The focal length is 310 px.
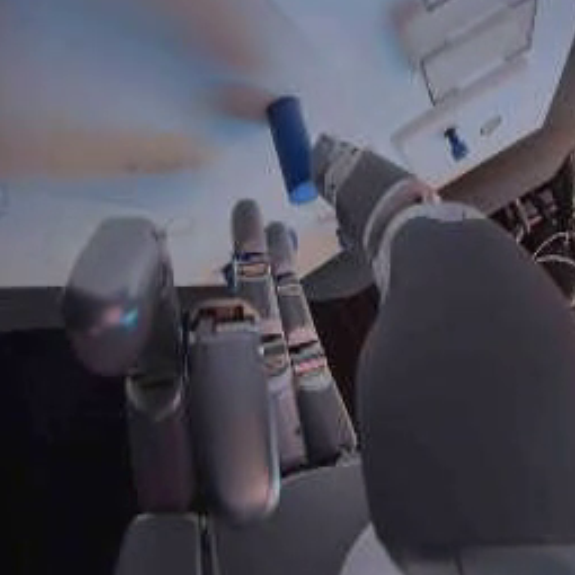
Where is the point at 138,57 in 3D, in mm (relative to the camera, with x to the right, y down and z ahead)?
(-59, -67, 98)

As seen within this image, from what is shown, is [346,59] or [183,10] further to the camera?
[346,59]

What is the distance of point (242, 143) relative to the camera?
6.37 inches

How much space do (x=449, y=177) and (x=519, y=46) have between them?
0.196 metres

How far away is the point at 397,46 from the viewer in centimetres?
12.8

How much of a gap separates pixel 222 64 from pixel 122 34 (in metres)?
0.042

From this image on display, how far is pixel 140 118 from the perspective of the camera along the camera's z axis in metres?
0.122

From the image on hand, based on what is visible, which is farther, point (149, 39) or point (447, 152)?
point (447, 152)

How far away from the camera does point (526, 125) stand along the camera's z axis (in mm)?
237

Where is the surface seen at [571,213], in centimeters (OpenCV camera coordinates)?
(69.6, -15.6, 52.1)

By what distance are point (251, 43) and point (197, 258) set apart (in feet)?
0.571

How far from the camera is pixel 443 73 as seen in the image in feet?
0.415

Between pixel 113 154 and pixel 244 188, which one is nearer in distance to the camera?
pixel 113 154

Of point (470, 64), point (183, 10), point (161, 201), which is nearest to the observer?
point (183, 10)

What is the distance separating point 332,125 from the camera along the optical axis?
0.569 ft

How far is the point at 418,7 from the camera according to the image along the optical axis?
0.107 m

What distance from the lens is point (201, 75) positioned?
116 mm

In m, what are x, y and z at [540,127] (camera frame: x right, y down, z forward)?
(0.287, -0.157, 0.252)

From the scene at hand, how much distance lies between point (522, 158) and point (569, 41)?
9.29 inches

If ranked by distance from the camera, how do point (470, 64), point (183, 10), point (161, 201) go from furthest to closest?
point (161, 201), point (470, 64), point (183, 10)

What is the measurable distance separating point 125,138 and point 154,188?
0.127 ft

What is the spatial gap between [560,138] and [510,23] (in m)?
0.360

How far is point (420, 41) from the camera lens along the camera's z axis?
120 mm
